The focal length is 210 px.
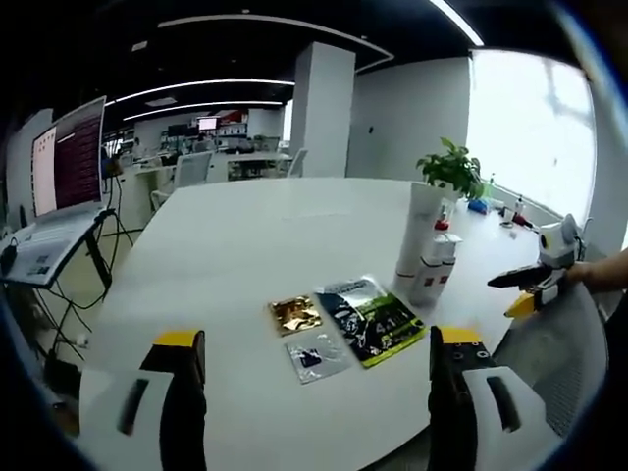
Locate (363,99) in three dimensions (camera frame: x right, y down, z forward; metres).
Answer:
(0.861, -2.554, 3.235)

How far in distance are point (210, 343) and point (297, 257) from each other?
0.248 metres

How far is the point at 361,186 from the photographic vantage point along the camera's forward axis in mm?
1108

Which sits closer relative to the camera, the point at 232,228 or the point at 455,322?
the point at 455,322

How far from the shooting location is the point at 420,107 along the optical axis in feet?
7.567

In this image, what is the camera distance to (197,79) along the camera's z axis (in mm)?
3289

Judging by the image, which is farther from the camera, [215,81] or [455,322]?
[215,81]

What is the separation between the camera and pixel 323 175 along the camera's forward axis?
3120 mm

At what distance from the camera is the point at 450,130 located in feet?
6.597

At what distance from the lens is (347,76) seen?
98.50 inches

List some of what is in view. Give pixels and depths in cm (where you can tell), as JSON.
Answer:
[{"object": "potted plant", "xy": [453, 169], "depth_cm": 82.7}, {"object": "laptop", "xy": [60, 167]}]

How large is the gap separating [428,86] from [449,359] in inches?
130.83

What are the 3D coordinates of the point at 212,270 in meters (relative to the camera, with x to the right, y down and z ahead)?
(-0.201, 0.067, 0.357)

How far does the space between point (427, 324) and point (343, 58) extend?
3.556 meters

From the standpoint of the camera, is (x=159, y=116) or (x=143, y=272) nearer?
(x=143, y=272)

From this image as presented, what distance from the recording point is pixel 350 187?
106.9 centimetres

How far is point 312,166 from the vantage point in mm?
2987

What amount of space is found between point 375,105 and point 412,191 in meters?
3.635
